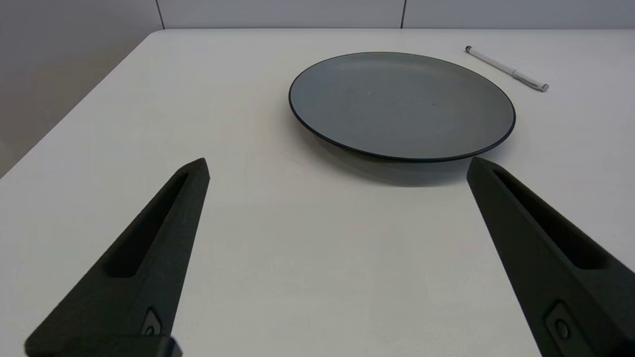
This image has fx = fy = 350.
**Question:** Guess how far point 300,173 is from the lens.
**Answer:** 301mm

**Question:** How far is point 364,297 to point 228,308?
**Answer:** 83mm

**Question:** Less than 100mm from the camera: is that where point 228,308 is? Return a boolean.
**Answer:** False

